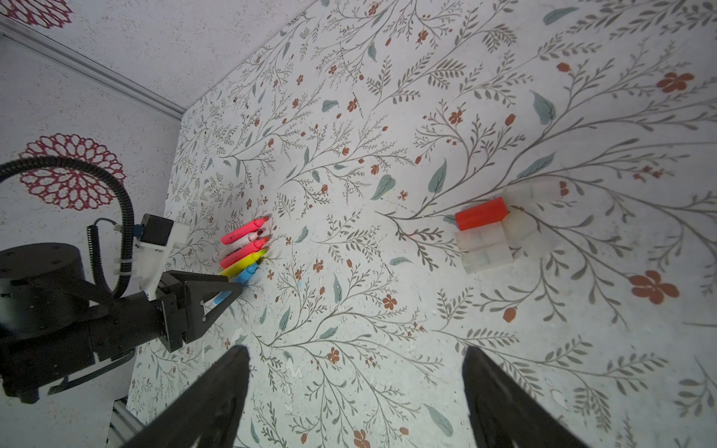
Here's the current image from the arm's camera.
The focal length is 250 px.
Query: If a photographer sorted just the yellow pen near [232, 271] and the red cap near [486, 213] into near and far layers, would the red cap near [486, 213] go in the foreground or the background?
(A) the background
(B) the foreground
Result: B
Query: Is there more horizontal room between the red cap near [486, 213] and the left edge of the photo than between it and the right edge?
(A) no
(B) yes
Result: B
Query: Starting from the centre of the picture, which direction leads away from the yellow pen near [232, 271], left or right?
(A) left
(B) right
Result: B
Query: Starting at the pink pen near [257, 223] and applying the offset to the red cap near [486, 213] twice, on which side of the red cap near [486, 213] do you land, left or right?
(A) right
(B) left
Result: A
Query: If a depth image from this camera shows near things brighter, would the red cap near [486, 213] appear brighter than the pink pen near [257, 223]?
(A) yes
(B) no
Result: A
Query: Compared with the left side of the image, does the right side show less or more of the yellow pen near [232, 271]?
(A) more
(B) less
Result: B
